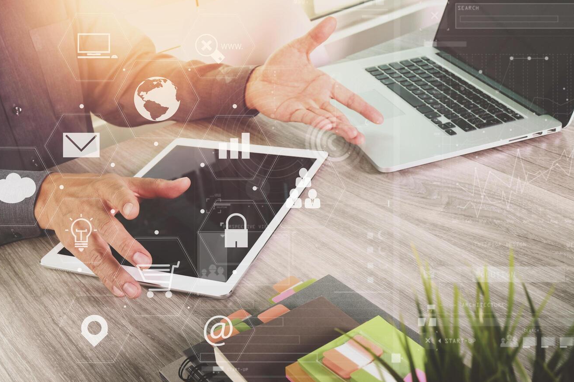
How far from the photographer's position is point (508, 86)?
53cm

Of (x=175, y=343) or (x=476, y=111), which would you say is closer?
(x=175, y=343)

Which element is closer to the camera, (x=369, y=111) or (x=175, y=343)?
(x=175, y=343)

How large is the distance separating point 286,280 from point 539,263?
0.26m

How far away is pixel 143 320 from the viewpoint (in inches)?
18.0

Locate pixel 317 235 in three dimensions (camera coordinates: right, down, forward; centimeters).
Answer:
(4, 5, 52)

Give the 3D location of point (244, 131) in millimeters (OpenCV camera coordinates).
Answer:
(-49, -68, 510)

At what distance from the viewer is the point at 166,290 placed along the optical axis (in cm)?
48

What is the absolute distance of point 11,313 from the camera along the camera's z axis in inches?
18.4

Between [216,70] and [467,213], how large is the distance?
0.34 meters

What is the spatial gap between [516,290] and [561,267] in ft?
0.16

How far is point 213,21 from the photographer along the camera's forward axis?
507 millimetres

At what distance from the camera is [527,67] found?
0.52 m

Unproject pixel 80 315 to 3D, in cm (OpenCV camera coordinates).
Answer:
(-22, 13, 47)

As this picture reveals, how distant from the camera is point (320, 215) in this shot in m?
0.54

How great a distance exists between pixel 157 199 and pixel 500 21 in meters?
0.42

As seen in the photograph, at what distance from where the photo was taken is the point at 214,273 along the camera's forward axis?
1.55 ft

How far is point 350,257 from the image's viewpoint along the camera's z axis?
495mm

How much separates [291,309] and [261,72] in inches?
11.0

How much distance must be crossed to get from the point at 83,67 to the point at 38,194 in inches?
6.0
